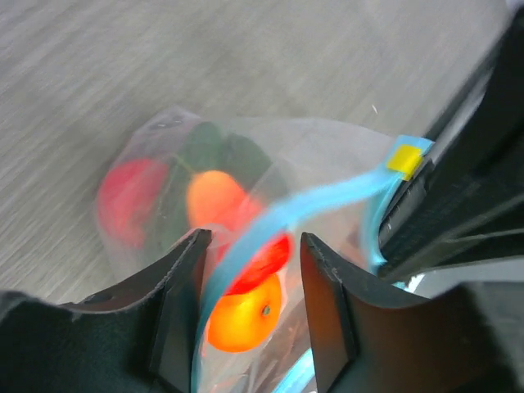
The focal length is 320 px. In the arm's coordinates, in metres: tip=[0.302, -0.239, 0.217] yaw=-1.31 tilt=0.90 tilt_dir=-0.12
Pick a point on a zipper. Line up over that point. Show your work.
Zipper: at (327, 201)
Spot straight below the gripper: (175, 205)
Offset right in the picture ≈ 0.026 m
Offset up in the picture ≈ 0.018 m
Picture right, in the arm's axes = (cos(yaw), sin(yaw)) = (cos(-1.31), sin(-1.31)) = (0.258, -0.966)
Picture up, in the arm's axes = (-sin(yaw), cos(yaw)) = (0.966, 0.258)
Move = offset right × picture right + offset up × picture up = 0.026 × (0.258, -0.966) + 0.018 × (0.966, 0.258) = (0.024, -0.020) m
Target = tip + move = (0.302, -0.239) + (0.024, -0.020) = (0.326, -0.259) m
Distance to move = √(0.024² + (-0.020)²) = 0.031 m
Lined up to begin with (within 0.02 m)? 0.031 ≥ 0.02, so no
